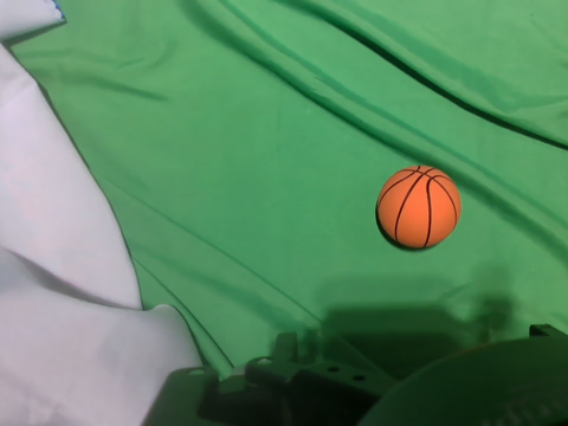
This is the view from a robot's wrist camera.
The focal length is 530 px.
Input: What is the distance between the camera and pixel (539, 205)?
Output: 408 millimeters
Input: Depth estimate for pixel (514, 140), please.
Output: 410 millimeters
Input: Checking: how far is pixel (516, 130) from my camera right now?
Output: 409 millimeters
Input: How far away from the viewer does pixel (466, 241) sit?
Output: 413 millimeters
